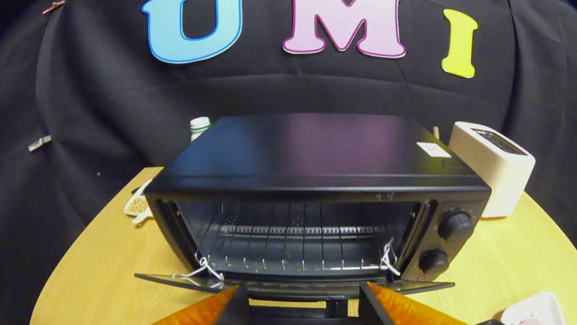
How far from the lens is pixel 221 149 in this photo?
0.910 feet

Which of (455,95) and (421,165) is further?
(455,95)

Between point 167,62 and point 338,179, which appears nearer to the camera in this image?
point 338,179

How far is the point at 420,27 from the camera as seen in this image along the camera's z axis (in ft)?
1.873

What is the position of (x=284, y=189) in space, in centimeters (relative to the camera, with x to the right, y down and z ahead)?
(-0.4, 2.4, 19.0)

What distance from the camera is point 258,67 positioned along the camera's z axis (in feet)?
2.176

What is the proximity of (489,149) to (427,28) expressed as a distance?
52.3 cm

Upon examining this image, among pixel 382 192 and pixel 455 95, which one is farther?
pixel 455 95

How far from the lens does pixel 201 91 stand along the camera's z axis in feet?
2.275

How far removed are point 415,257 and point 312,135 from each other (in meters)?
0.205

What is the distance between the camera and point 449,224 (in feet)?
0.613

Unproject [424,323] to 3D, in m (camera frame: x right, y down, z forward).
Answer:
(0.059, 0.080, 0.071)

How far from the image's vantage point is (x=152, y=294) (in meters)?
0.266

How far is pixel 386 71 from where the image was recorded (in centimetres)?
65.9

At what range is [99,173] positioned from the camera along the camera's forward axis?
2.386ft

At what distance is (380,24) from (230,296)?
796 millimetres

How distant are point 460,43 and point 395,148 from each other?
732mm

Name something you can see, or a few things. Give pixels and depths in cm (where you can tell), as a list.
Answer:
- white toaster (492, 166): 34.0 cm
- white bottle cap (200, 125)
- wooden table (100, 270)
- white plate (538, 320)
- black toaster oven (315, 159): 23.6 cm
- door handle (300, 311)
